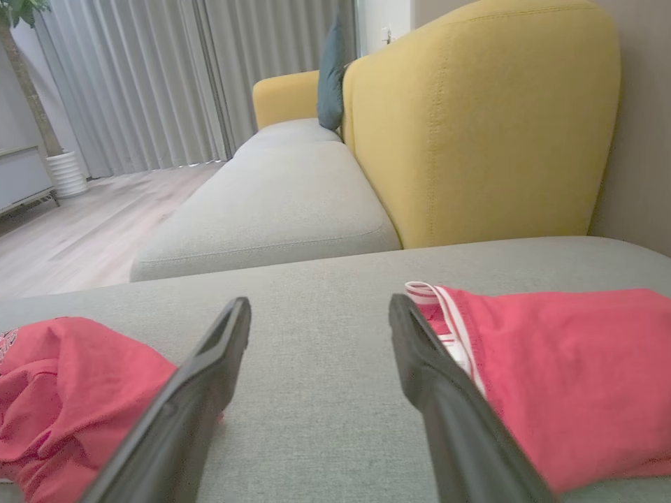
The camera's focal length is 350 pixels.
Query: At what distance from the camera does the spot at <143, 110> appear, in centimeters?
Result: About 349.2 centimeters
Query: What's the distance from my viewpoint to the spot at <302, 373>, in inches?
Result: About 11.0 inches
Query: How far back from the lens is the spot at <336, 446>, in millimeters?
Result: About 221 millimeters
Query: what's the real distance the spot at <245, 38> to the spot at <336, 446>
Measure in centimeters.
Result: About 386.8 centimeters
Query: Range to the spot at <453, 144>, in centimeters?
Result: About 54.7 centimeters
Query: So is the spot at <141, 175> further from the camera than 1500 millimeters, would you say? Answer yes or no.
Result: Yes
